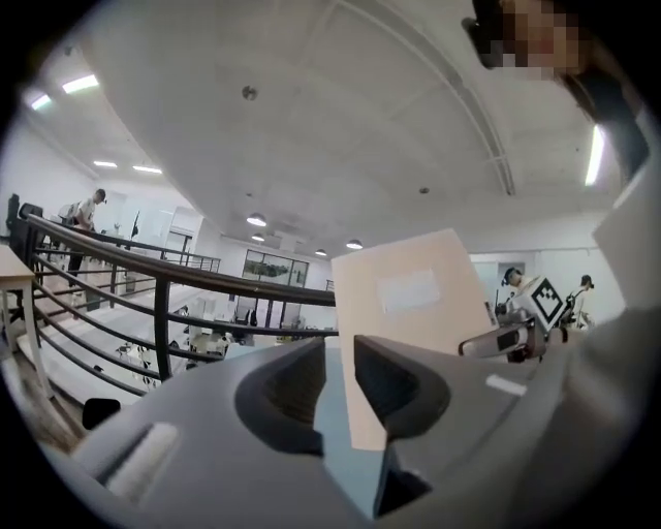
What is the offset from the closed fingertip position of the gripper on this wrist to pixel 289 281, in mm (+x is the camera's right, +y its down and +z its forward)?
(-2052, 866, 6938)

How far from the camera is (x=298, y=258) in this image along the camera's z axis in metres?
7.250

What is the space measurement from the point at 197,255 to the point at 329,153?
456.1 cm

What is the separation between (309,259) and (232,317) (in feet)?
14.334

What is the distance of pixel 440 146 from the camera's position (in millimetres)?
2044

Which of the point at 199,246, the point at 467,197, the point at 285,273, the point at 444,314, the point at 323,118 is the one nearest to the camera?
the point at 444,314

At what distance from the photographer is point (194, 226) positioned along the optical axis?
3825 millimetres

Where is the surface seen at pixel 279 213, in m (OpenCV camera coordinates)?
(-1.850, -1.658, 5.015)

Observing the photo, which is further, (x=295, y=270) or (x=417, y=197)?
(x=295, y=270)

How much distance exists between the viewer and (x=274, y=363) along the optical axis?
6.4cm

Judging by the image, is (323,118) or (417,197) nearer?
(323,118)

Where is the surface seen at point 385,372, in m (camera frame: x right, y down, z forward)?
(0.027, 0.057, 0.068)

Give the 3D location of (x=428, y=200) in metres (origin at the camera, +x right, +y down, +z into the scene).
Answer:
(2.435, -1.574, 3.505)

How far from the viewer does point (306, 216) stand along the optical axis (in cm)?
512.1

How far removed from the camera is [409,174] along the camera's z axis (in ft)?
9.481

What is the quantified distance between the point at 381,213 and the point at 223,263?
636.2cm

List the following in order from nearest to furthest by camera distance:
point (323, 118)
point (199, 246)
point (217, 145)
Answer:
point (323, 118)
point (217, 145)
point (199, 246)

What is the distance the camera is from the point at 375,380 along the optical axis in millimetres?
75

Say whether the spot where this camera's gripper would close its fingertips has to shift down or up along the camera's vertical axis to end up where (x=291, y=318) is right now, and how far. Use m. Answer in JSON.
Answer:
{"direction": "down", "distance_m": 2.727}

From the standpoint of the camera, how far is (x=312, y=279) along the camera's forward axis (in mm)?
7427

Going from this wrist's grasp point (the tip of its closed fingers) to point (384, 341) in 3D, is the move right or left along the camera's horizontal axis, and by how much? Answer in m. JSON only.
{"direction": "right", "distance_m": 0.024}

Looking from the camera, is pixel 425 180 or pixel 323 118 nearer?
pixel 323 118

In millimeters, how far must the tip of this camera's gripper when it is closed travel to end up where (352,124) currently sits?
3126

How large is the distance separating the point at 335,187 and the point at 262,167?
183.0 cm

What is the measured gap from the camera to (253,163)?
3.019 metres

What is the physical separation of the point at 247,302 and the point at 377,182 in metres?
6.899

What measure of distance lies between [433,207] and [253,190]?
4.984m
